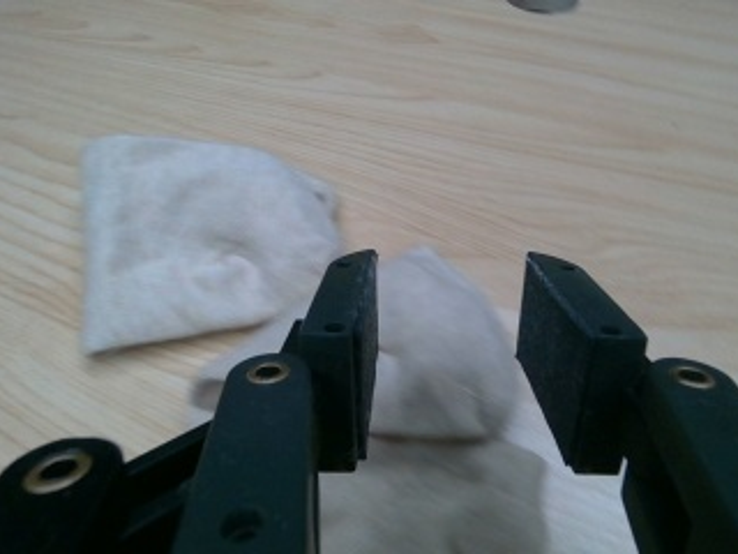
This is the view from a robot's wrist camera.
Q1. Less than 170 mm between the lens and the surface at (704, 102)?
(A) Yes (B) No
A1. (B) No

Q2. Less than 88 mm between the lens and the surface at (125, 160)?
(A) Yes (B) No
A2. (B) No

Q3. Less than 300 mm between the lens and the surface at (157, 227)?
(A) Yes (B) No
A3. (A) Yes

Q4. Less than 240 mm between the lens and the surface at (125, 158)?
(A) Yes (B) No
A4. (A) Yes

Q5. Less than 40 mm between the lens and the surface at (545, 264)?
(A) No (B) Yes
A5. (A) No

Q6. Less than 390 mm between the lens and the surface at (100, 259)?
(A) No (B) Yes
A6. (B) Yes

